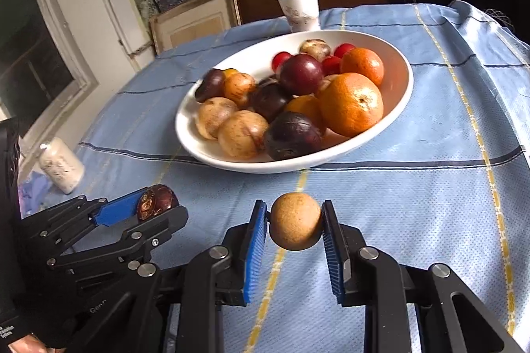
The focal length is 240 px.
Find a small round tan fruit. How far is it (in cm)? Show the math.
Pixel: (215, 110)
Opposite edges: (199, 133), (226, 98)
Apparent size = √((226 − 199)² + (133 − 98)²) = 44 px
Real size ≈ 4.3 cm
Depth = focal length × real size / apparent size = 240 × 4.3 / 44 = 23.5 cm
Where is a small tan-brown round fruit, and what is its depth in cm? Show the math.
Pixel: (296, 226)
Opposite edges: (295, 192), (295, 250)
Apparent size = 250 − 192 = 58 px
Real size ≈ 2.8 cm
Depth = focal length × real size / apparent size = 240 × 2.8 / 58 = 11.6 cm
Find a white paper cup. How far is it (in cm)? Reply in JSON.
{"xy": [300, 7], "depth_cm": 36.9}
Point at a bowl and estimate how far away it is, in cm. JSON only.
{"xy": [252, 60], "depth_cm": 33.1}
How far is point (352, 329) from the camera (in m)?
0.108
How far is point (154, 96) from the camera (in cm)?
40.1
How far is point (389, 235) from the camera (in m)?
0.145
